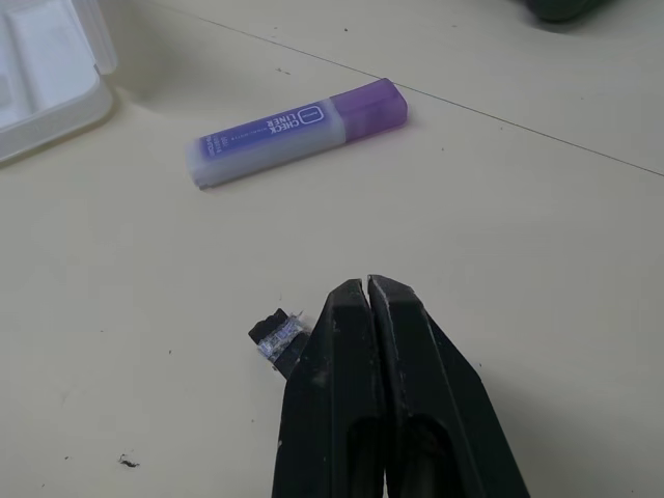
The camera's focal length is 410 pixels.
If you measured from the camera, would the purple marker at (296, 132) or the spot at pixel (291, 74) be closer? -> The purple marker at (296, 132)
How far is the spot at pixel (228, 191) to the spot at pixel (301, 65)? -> Approximately 11.5 cm
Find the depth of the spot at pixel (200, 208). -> Approximately 21.2 cm
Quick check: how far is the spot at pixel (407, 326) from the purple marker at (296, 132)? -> Approximately 15.5 cm
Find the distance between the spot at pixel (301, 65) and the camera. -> Approximately 27.4 cm
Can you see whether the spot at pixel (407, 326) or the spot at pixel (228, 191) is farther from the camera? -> The spot at pixel (228, 191)
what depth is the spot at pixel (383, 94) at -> Approximately 21.0 cm
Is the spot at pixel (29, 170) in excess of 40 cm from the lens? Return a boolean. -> False
